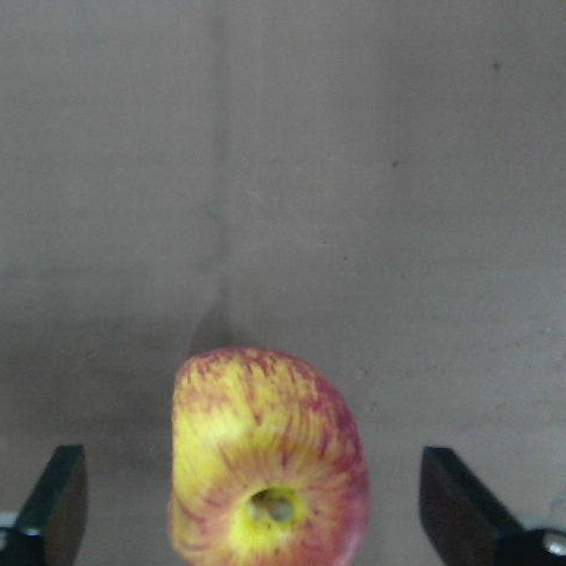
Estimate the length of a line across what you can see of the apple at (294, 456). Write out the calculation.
Real size ≈ 5.2 cm
Endpoints: (173, 456), (363, 456)
Size in the image = 363 - 173 = 190 px
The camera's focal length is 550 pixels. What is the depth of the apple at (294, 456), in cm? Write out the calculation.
Depth = focal length · real size / size in the image = 550 · 5.2 / 190 = 15.1 cm
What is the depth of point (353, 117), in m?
0.190
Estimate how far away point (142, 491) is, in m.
0.209
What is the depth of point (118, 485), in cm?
20.8
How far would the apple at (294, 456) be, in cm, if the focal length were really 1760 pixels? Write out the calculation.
Depth = focal length · real size / size in the image = 1760 · 5.2 / 190 = 48.2 cm
